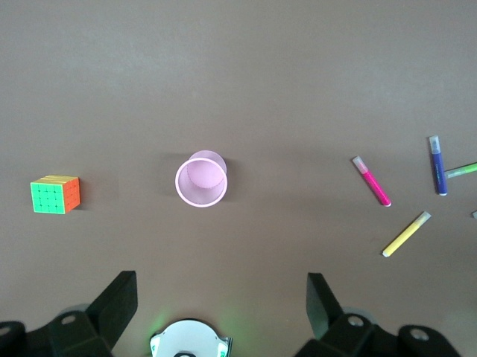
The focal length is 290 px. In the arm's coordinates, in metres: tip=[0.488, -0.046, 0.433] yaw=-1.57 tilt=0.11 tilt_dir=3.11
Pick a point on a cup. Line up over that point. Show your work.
Cup: at (201, 178)
Where the gripper would land: (236, 169)
Gap right in the image ≈ -0.071 m
Gap up in the image ≈ -0.015 m
Image right, in the arm's axes = (cos(yaw), sin(yaw)) = (cos(-1.57), sin(-1.57)) = (0.001, -1.000)
Image up, in the arm's axes = (-sin(yaw), cos(yaw)) = (1.000, 0.001)
Move = gap right · image right + gap up · image up = -0.071 · (0.001, -1.000) + (-0.015) · (1.000, 0.001) = (-0.015, 0.071) m
New position = tip + move = (0.488, -0.046) + (-0.015, 0.071) = (0.473, 0.025) m
Length of the move = √((-0.015)² + 0.071²) = 0.073 m
Lined up before moving (within 0.02 m)? 0.073 ≥ 0.02, so no
